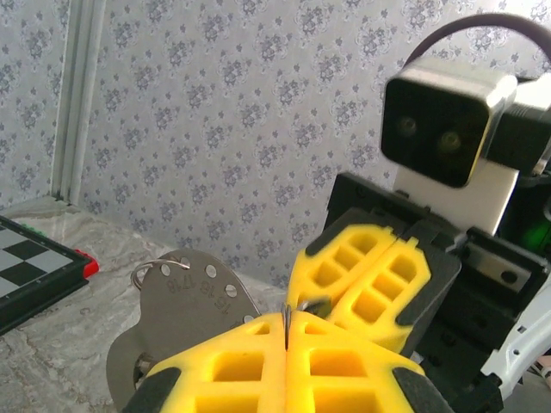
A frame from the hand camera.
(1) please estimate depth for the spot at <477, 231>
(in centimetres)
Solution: That's 15.4 centimetres.
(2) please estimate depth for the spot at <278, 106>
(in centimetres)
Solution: That's 65.4 centimetres.
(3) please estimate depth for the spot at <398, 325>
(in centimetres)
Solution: That's 11.4 centimetres.
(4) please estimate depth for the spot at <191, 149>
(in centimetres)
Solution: That's 70.8 centimetres.
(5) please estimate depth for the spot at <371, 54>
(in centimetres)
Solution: That's 60.1 centimetres.
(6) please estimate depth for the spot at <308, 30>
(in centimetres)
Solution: That's 60.8 centimetres.
